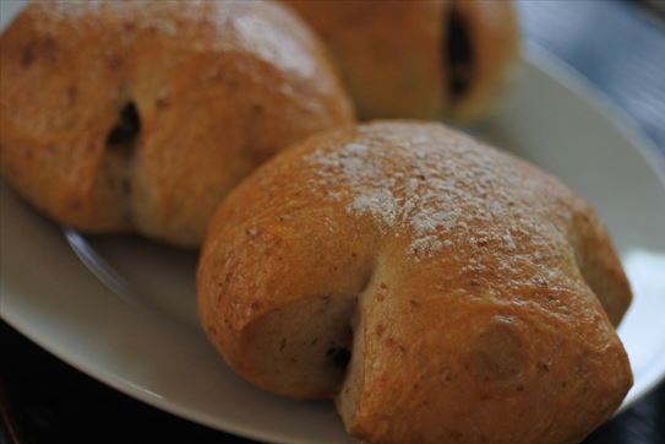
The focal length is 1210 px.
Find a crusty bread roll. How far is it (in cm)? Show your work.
Location: (421, 294)
Opposite edges: (212, 221), (631, 375)
Span in pixels = √((631 - 212)² + (375 - 221)²) = 446 px
Real span ≈ 9.5 cm
Distance from the camera = focal length × real span / span in pixels = 1210 × 9.5 / 446 = 25.8 cm
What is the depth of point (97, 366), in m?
0.264
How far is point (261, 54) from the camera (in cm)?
29.9
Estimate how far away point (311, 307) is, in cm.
25.9
